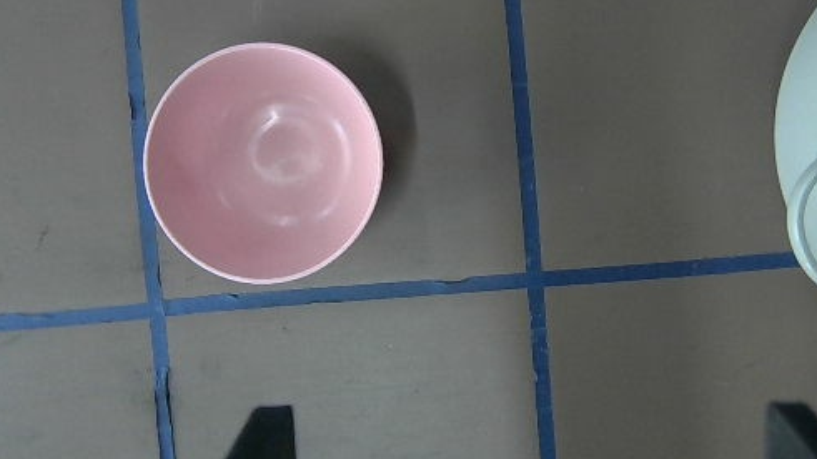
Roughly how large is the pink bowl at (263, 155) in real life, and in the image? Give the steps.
True size ≈ 13.3 cm
Edge pixels: (148, 192), (378, 134)
Size in the image = √((378 - 148)² + (192 - 134)²) = 237 px
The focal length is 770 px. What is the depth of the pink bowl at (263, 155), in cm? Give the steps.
Depth = focal length · true size / size in the image = 770 · 13.3 / 237 = 43.2 cm
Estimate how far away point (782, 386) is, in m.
0.474
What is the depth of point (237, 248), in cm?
45.2
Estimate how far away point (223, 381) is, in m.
0.488
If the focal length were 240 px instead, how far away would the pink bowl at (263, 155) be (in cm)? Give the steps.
Depth = focal length · true size / size in the image = 240 · 13.3 / 237 = 13.5 cm
